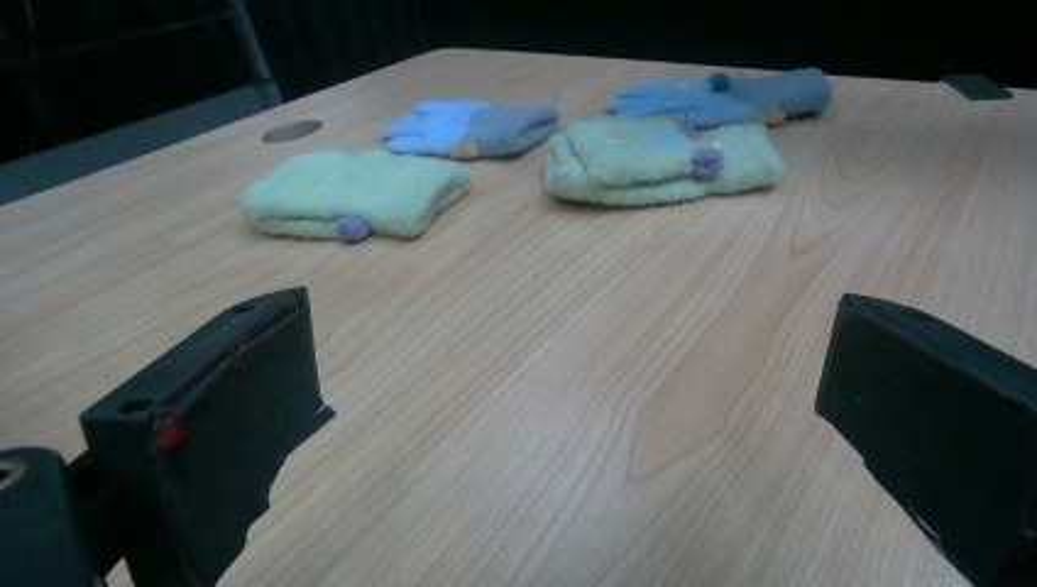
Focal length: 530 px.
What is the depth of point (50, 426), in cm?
18.8
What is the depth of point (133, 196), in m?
0.361
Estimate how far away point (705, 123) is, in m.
0.324
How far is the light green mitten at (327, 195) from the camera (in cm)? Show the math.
True span ≈ 11.4 cm
Edges: (243, 195), (461, 195)
Apparent span = 461 − 243 = 218 px
Depth = focal length × true span ÷ apparent span = 530 × 11.4 ÷ 218 = 27.7 cm
